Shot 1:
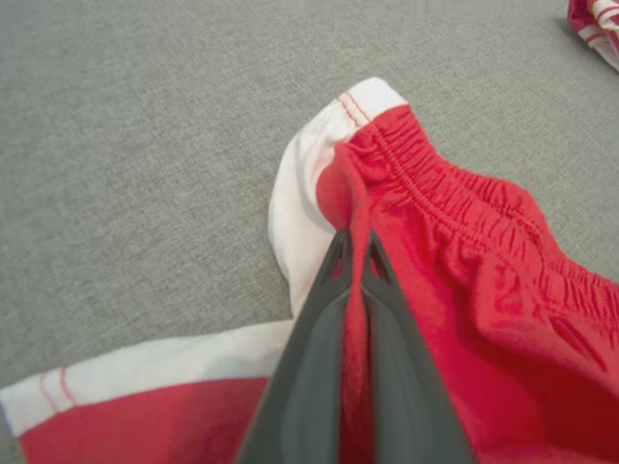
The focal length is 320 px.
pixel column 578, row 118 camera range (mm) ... 178
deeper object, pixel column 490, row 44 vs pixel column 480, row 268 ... pixel column 490, row 44
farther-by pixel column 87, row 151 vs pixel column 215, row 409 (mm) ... 36
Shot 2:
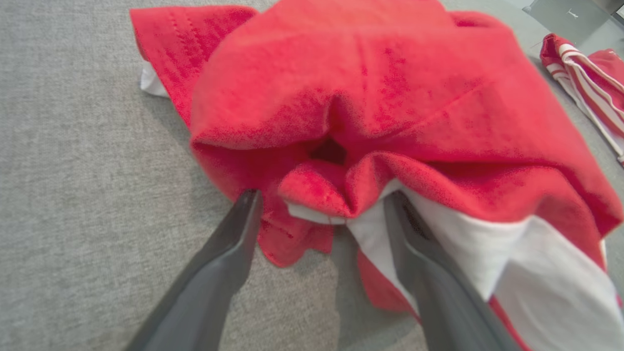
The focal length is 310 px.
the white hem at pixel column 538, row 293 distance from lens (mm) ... 83
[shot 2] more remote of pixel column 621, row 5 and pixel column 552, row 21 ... pixel column 621, row 5
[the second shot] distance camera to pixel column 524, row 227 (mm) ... 76
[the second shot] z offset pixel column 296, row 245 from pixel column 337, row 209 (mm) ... 26
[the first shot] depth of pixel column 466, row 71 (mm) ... 178
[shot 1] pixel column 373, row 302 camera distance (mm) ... 74
